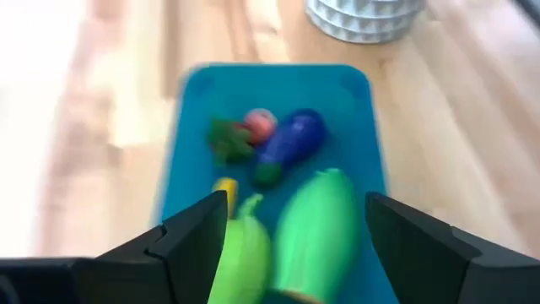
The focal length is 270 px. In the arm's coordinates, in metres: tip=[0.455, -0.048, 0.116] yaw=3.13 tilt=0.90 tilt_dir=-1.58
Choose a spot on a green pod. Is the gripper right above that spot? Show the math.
Green pod: pixel (317, 235)
Spot straight below the gripper: (291, 240)
Gap right in the image ≈ 0.016 m
Gap up in the image ≈ 0.003 m
Image right, in the arm's axes = (cos(yaw), sin(yaw)) = (cos(3.13), sin(3.13)) = (-1.000, 0.012)
Image up, in the arm's axes = (-sin(yaw), cos(yaw)) = (-0.012, -1.000)
Move = gap right × image right + gap up × image up = 0.016 × (-1.000, 0.012) + 0.003 × (-0.012, -1.000) = (-0.016, -0.003) m
Target = tip + move = (0.455, -0.048) + (-0.016, -0.003) = (0.439, -0.051) m
Length of the move = √((-0.016)² + (-0.003)²) = 0.016 m
Lined up (within 0.02 m)? 0.016 < 0.02, so yes
